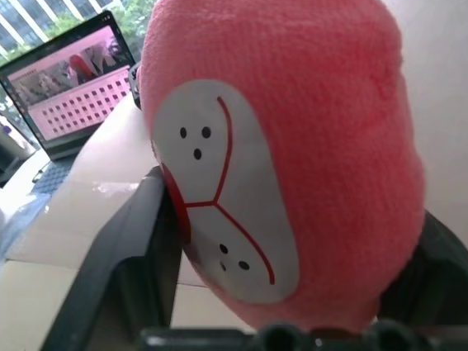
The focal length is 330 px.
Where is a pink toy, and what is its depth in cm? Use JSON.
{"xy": [286, 137], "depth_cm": 5.6}
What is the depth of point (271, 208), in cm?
6.1
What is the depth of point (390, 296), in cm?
6.8
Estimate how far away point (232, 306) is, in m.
0.085
